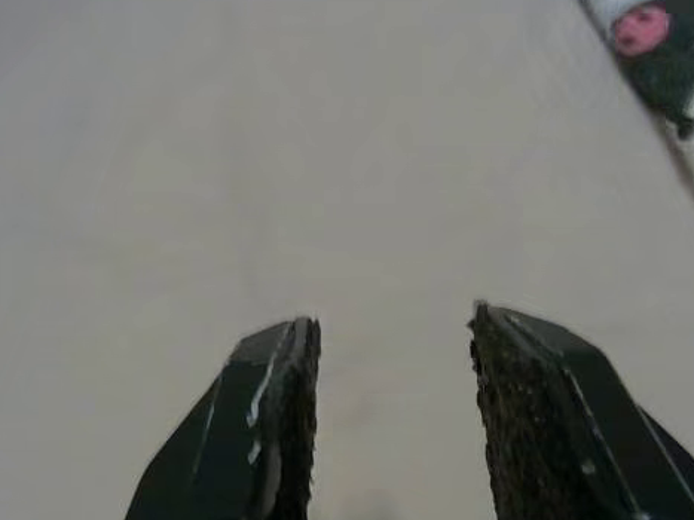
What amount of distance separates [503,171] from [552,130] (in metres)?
0.056

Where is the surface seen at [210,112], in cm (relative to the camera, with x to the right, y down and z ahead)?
(-11.8, -12.7, 51.8)

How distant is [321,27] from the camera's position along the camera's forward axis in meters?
0.578

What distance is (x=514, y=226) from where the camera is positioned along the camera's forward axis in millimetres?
406

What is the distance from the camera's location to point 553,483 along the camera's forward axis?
0.227 feet

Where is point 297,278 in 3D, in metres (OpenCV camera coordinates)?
(-0.033, 0.013, 0.400)

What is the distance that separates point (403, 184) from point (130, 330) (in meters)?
0.215

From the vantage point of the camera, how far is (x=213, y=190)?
0.459 m

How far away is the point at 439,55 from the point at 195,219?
256 mm

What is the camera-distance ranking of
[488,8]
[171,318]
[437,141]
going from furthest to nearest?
1. [488,8]
2. [437,141]
3. [171,318]

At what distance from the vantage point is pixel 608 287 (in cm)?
37.0

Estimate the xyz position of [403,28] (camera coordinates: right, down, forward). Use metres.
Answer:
(0.052, -0.213, 0.557)

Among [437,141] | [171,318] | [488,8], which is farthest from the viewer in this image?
[488,8]

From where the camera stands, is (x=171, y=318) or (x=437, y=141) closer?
(x=171, y=318)

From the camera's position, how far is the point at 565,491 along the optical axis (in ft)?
0.217

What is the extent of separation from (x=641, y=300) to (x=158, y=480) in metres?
0.357

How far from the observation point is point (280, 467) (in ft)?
0.221

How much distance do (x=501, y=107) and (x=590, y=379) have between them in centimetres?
43.5

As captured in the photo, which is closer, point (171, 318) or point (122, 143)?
point (171, 318)

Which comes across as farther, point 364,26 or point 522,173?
point 364,26

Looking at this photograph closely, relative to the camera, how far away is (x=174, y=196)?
460 millimetres

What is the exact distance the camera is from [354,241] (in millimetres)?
414

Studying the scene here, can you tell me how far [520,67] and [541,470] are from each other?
0.481 m
